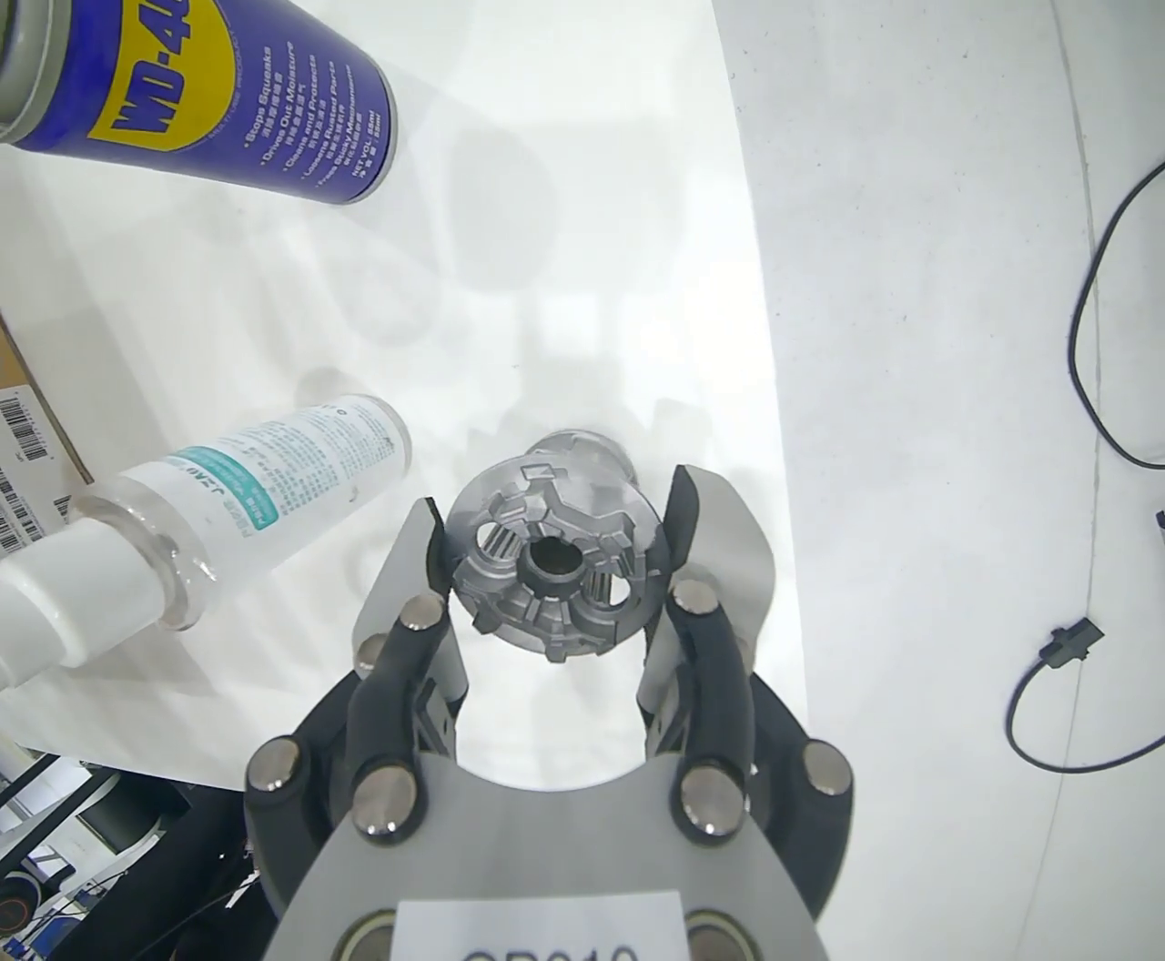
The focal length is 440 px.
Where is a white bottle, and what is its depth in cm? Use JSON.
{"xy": [164, 539], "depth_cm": 9.3}
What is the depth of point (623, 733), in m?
0.21
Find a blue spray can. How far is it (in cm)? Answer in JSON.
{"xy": [237, 91], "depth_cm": 8.0}
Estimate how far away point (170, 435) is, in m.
0.20
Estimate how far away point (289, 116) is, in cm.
9.3
